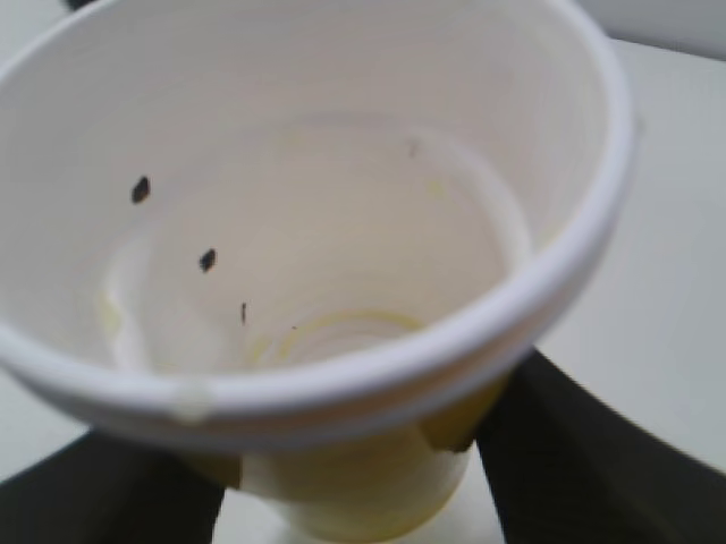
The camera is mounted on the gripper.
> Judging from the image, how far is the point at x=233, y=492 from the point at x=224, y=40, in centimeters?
roughly 11.9 centimeters
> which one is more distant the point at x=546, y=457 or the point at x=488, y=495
the point at x=488, y=495
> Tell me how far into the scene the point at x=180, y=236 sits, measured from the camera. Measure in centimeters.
roughly 9.3 centimeters
